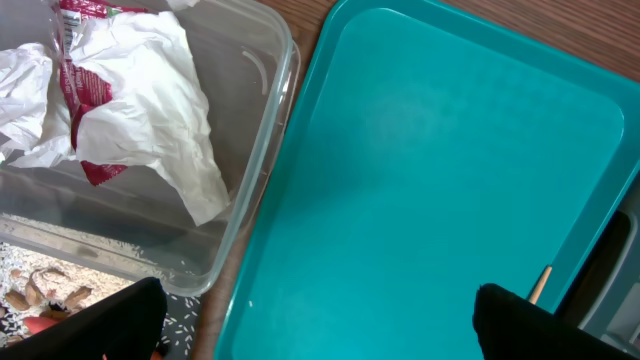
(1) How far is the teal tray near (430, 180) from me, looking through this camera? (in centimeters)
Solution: 30.1 cm
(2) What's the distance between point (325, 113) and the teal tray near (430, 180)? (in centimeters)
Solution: 11.5 cm
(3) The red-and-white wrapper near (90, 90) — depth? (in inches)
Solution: 9.4 in
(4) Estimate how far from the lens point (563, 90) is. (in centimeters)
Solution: 28.5 cm
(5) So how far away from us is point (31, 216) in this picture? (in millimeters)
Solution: 304 mm
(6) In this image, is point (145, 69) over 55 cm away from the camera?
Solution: nope
